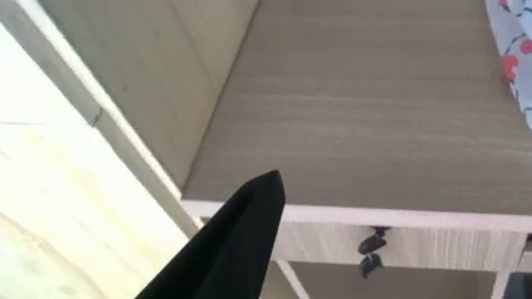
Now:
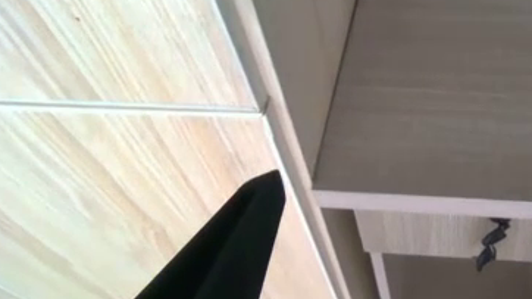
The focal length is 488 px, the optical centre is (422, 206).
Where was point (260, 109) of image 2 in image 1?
[89, 123]
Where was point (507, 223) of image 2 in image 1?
[384, 231]
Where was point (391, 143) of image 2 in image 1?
[268, 152]
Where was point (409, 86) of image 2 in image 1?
[295, 93]
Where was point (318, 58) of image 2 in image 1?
[186, 68]
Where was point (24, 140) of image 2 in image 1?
out of view
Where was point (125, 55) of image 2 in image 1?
out of view
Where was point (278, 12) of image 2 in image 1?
[104, 25]
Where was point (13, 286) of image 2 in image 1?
out of view
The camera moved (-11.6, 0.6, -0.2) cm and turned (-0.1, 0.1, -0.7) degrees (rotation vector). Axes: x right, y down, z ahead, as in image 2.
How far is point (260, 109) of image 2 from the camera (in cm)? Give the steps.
In image 1: (89, 123)
Lens distortion: small
With the camera's turn undone = (89, 123) rotated by (0.1, -0.1, 0.7) degrees = (89, 118)
Parallax in x = 89 - 260 = -171 px
Pixels from centre = 89 - 422 = -333 px
Depth = (focal length * move right - pixels from centre * move ahead) / parallax = (488 * (-11.6) - (-333) * (-0.2)) / (-171) = (-5660.8 - 66.6) / (-171) = -5727.4 / (-171) = 33.5 cm
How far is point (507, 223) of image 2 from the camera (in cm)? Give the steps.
In image 1: (384, 231)
Lens distortion: small
With the camera's turn undone = (384, 231) rotated by (0.1, -0.1, 0.7) degrees = (383, 230)
Parallax in x = 383 - 507 = -124 px
Pixels from centre = 383 - 422 = -39 px
Depth = (focal length * move right - pixels from centre * move ahead) / parallax = (488 * (-11.6) - (-39) * (-0.2)) / (-124) = (-5660.8 - 7.8) / (-124) = -5668.6 / (-124) = 45.7 cm
